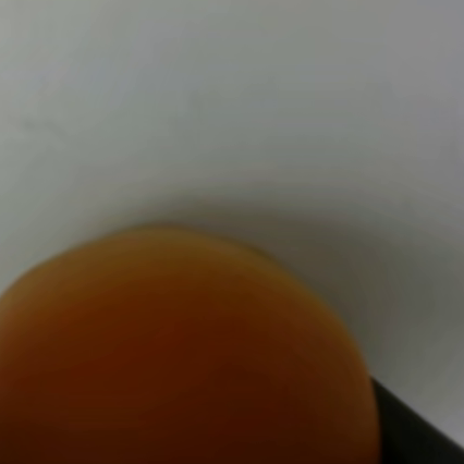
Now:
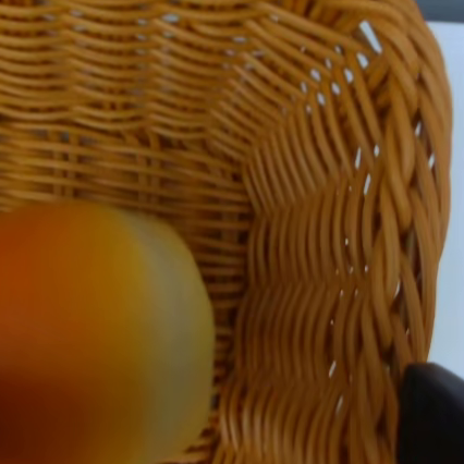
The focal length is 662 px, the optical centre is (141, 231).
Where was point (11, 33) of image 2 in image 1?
out of view
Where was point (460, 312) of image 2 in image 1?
out of view
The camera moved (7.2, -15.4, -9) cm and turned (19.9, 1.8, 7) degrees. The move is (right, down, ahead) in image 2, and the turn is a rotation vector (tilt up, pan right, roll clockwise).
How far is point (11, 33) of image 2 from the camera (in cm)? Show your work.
Match in image 1: out of view, so can't triangulate
Depth ≈ 18.7 cm
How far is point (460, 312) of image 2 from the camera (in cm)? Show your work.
Match in image 1: out of view, so can't triangulate
Depth ≈ 21.4 cm
